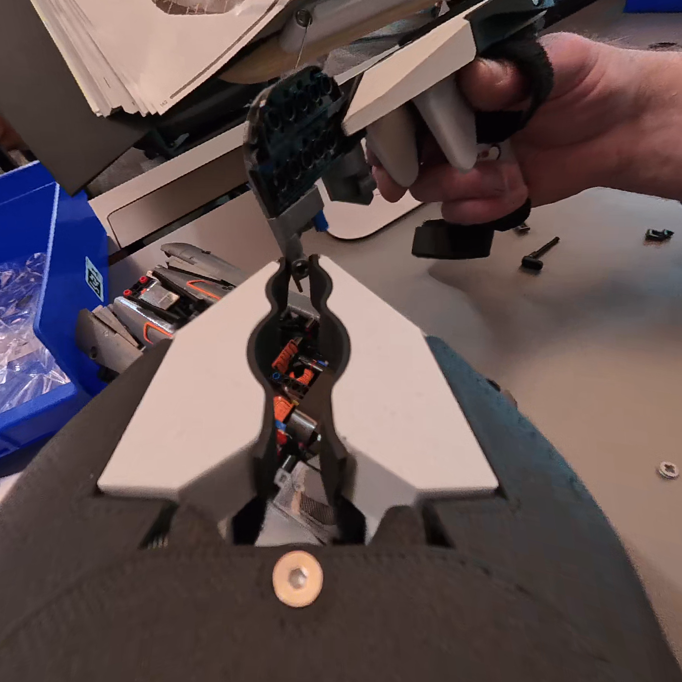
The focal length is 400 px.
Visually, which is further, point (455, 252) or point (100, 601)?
point (455, 252)

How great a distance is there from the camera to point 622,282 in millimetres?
305

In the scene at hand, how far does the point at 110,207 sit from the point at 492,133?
1.638ft

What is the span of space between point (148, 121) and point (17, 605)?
285 millimetres

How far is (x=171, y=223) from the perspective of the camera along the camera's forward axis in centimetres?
44.9

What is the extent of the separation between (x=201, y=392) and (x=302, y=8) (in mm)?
290

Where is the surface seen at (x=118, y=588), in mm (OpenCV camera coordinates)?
(-27, 29, 49)

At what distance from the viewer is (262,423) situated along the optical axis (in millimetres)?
75

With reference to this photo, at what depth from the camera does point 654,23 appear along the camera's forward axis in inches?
20.52

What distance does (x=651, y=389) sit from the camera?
0.26 m

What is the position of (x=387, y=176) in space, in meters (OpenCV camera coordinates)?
(0.024, -0.087, 0.204)

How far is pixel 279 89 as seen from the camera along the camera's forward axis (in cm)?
11.9

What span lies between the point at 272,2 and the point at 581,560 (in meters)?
0.30

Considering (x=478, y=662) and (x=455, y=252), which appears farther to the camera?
(x=455, y=252)

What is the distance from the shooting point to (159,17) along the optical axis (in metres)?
0.23

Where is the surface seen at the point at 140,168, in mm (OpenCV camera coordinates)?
(-1153, -995, 2090)

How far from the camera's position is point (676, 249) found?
12.38 inches

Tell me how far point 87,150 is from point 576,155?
1.008ft

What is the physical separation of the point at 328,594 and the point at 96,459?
0.04m

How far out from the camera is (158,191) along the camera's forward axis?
1.632ft
